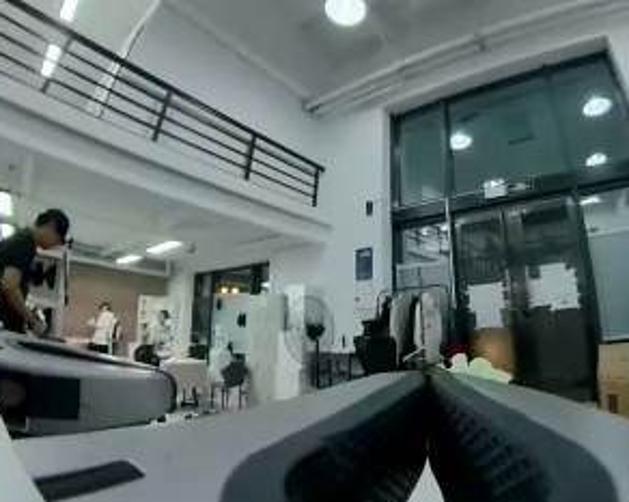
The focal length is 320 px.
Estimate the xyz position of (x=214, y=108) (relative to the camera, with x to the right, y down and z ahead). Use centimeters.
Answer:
(-165.0, -214.5, 504.4)

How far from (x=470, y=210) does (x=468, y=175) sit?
66.5 centimetres

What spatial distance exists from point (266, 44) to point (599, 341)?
24.246 feet

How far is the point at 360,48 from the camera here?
6.078m

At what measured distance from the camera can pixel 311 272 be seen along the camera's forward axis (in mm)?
6286

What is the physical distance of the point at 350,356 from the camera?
5.175m

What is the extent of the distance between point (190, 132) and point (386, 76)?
3.406m

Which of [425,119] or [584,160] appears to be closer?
[584,160]

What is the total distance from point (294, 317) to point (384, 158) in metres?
3.202

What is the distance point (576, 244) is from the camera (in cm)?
335.5

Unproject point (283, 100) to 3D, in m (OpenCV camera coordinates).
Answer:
(-0.723, -2.881, 6.201)

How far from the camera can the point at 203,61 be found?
5039 millimetres

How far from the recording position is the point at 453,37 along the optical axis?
474.1 centimetres

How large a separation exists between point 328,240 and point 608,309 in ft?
15.317

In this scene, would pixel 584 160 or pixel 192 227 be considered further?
pixel 192 227

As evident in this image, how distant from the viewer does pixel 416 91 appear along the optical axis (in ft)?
17.267

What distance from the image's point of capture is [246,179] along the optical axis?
5360mm

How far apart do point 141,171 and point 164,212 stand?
4.925 feet

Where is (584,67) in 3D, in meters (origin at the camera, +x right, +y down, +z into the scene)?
(4.079, -2.939, 3.495)

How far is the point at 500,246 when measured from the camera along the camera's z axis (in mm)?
4142

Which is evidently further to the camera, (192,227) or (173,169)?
(192,227)
